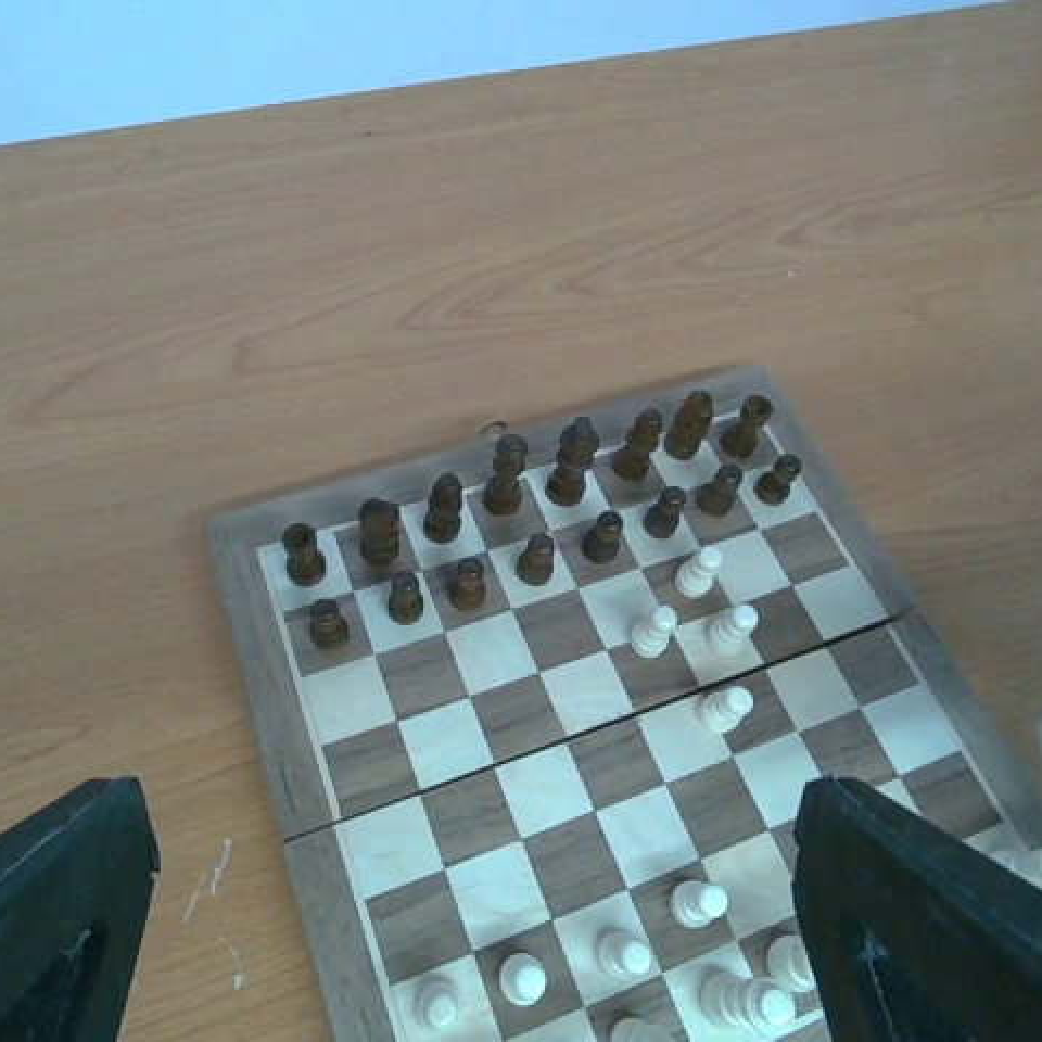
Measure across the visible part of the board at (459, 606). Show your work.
Actual span: about 28.5 cm
Edge pixels: (244, 681), (835, 477)
Apparent span = sqrt((835 - 244)^2 + (681 - 477)^2) = 625 px
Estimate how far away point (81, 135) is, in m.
0.517
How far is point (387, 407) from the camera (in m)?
0.436
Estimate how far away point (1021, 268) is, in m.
0.517
